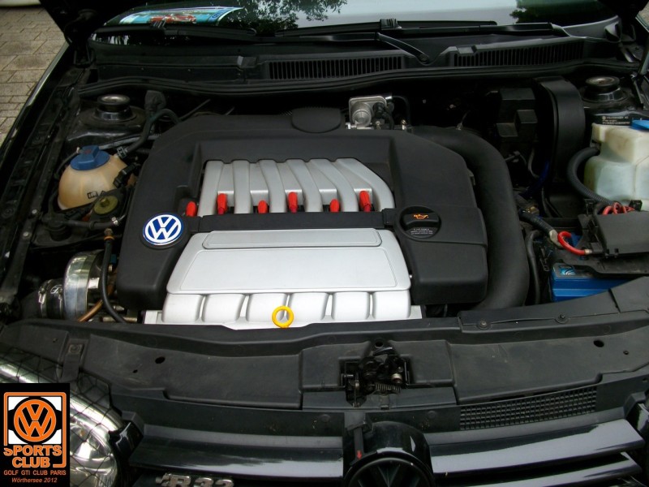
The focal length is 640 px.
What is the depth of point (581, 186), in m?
1.215
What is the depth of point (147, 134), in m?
1.255
